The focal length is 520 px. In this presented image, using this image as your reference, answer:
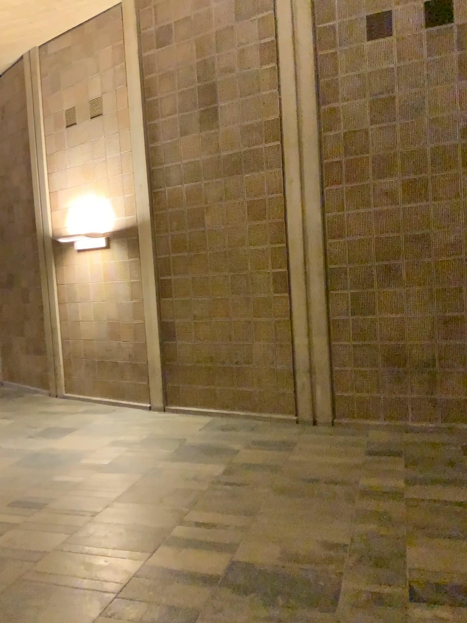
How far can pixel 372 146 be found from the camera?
15.9 ft

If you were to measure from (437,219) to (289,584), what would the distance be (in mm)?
3394

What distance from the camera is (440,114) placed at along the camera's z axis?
458cm

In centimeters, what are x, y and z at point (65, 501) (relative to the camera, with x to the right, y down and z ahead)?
(-117, 138, 362)

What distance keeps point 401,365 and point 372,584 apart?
8.75 feet

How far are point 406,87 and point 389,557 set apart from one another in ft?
12.9

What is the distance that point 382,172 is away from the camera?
480 centimetres

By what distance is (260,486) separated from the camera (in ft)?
12.2

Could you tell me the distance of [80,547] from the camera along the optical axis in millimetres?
2977

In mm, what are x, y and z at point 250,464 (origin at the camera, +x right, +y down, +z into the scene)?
(145, 1285, 4145)

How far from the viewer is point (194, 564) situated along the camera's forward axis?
8.99ft

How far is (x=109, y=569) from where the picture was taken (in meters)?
2.73

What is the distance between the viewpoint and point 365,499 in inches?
134

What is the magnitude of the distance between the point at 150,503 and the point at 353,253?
9.56 feet

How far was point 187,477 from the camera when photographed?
3.95 meters

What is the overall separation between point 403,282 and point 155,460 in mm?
2743

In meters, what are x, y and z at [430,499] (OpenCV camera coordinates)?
(1.28, 1.26, 3.34)
